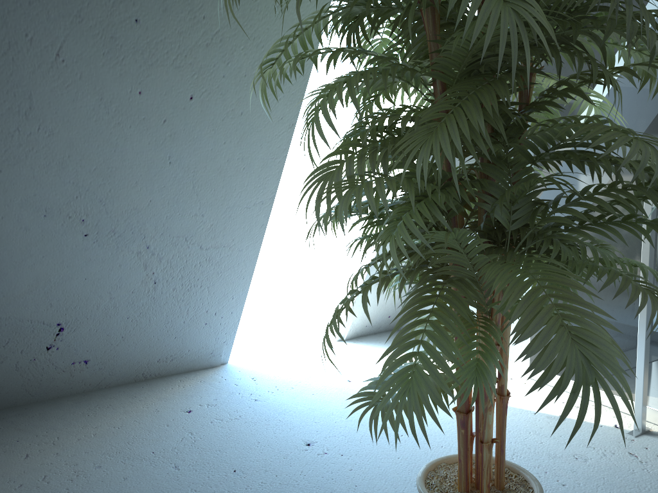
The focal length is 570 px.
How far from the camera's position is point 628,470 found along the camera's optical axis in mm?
1844

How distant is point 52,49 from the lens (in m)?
1.56

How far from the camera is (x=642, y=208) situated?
1.00 meters

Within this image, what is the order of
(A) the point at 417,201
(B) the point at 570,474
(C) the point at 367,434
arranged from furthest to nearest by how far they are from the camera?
(C) the point at 367,434 > (B) the point at 570,474 > (A) the point at 417,201

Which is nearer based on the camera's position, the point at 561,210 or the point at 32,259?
the point at 561,210

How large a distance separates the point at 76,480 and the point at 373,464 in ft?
3.21

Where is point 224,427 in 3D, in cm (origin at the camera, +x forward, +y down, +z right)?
(223, 71, -41)

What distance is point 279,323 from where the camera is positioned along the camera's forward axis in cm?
351

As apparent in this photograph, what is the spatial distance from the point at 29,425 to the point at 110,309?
560mm

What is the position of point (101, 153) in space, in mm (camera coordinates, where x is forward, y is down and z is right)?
(1834, -301, -733)

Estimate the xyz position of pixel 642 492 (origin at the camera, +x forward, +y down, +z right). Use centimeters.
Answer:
(172, 74, 94)

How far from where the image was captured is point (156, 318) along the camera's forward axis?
250 cm

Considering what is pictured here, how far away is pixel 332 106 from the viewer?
41.1 inches

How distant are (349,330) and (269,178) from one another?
4.44 feet

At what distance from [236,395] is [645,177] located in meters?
1.95

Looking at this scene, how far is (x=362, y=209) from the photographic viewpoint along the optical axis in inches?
55.9

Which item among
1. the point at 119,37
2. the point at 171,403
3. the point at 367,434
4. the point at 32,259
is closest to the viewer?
the point at 119,37

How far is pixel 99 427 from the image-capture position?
2.27m

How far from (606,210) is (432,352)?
0.45m

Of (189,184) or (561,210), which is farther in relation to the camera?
(189,184)

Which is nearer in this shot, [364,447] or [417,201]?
[417,201]

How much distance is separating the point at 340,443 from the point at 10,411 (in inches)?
57.4

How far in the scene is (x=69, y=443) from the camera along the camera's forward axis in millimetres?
2135
